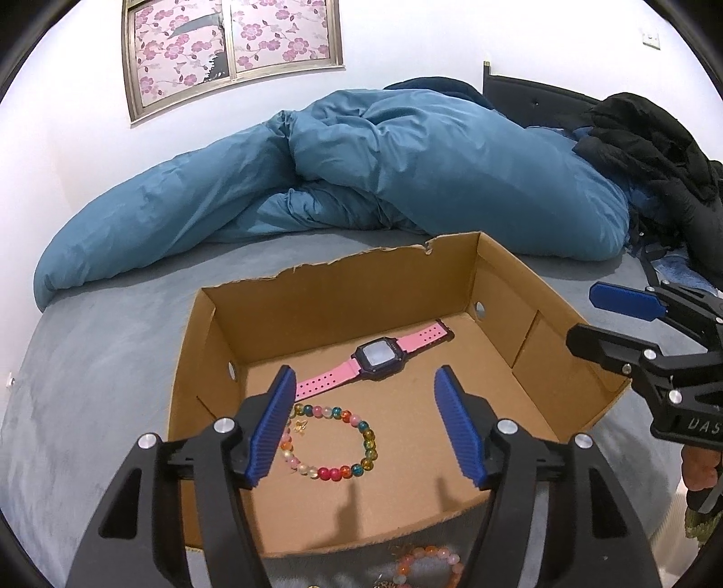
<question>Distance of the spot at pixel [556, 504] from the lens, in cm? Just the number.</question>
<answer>5.1</answer>
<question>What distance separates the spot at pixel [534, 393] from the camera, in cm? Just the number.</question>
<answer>23.5</answer>
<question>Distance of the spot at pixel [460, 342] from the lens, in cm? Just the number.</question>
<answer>31.1</answer>
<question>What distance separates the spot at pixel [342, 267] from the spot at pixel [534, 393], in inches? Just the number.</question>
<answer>9.2</answer>
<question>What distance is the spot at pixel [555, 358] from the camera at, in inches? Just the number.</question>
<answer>8.0</answer>
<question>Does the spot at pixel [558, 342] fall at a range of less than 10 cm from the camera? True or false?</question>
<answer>false</answer>
